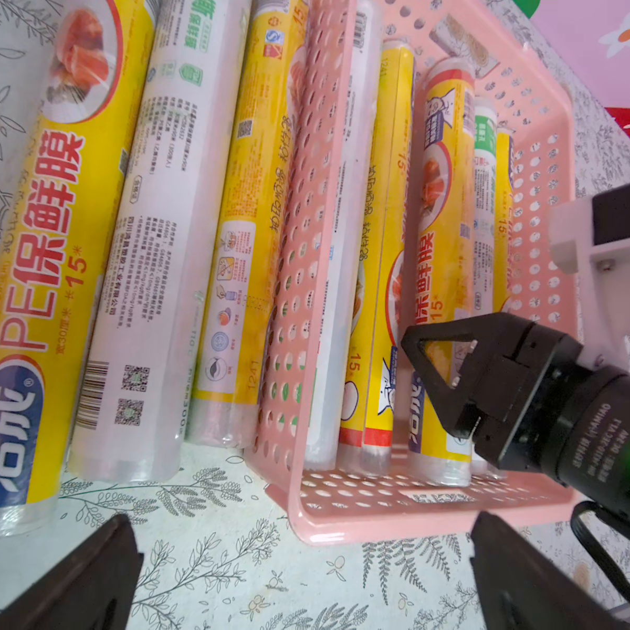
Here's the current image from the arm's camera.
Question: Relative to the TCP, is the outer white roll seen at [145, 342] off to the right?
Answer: nope

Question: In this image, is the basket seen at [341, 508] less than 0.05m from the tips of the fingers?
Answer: nope

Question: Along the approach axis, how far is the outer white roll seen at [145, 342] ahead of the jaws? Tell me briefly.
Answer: 0.074m ahead.

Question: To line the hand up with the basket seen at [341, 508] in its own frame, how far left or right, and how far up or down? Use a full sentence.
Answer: It's 0.015m to the right and 0.066m down in the gripper's frame.

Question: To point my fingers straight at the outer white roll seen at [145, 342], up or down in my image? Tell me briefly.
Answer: Camera frame says up.

